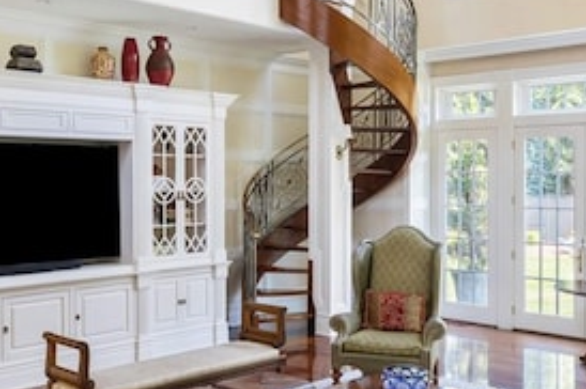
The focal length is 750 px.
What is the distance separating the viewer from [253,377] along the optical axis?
4606 millimetres

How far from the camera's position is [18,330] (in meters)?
5.87

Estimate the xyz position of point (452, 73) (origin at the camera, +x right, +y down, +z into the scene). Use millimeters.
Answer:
(1864, -1408, 8630)

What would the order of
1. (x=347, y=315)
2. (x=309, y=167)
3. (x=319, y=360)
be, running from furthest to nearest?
(x=309, y=167) → (x=319, y=360) → (x=347, y=315)

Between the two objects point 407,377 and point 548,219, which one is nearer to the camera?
point 407,377

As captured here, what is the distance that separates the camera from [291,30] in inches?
276

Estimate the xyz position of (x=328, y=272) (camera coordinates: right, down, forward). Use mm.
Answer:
(367, 790, 7581)

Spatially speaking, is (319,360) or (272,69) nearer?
(319,360)

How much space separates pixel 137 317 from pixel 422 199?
3.79 meters

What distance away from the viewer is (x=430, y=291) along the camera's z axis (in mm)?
5815

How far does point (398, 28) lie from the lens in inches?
312

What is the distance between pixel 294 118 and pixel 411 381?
554cm

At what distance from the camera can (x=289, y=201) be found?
337 inches

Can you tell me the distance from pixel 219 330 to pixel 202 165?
5.31 feet

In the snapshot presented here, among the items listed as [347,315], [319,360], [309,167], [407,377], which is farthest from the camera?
[309,167]

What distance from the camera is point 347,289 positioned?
7.75m

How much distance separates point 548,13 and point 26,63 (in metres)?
5.14

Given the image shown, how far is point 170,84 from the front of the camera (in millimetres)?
7139

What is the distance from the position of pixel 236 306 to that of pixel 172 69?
284cm

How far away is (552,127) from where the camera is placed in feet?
25.6

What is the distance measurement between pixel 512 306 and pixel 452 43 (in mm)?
3027

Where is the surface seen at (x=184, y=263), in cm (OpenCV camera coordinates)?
(-99, 64, 700)

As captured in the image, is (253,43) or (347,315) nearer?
(347,315)
